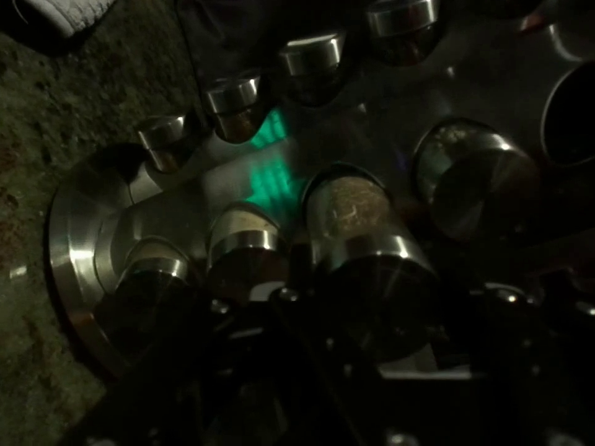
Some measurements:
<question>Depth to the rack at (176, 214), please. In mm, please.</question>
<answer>Its depth is about 257 mm.</answer>
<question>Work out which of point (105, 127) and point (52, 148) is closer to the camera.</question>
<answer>That would be point (52, 148).</answer>
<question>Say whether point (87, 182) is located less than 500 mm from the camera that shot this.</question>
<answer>Yep.</answer>
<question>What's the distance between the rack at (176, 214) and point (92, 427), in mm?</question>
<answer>About 186 mm apart.</answer>
